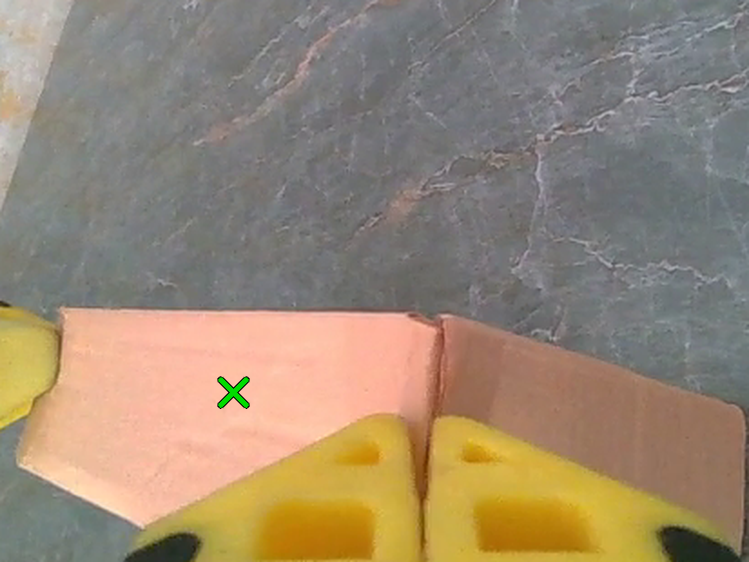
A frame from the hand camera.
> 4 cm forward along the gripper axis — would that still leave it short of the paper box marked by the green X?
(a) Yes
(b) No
(b) No
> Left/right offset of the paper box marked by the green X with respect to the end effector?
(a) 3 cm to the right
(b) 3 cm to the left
(b) 3 cm to the left
